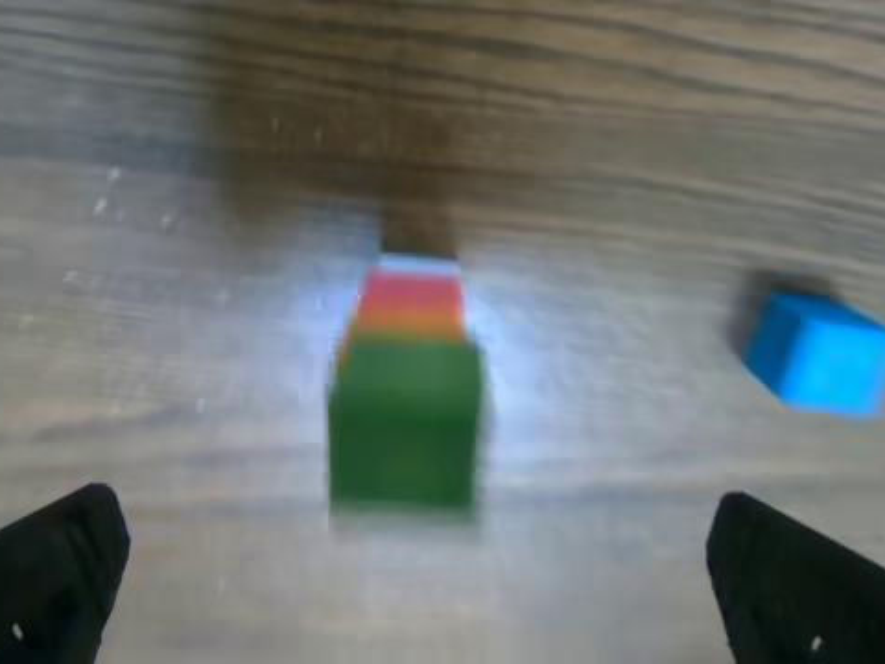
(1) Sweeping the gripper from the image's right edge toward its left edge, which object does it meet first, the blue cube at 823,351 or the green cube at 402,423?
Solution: The blue cube
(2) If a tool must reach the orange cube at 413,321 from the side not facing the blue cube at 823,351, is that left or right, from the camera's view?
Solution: Left
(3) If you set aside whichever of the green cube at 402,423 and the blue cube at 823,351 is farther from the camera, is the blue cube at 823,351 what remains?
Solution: No
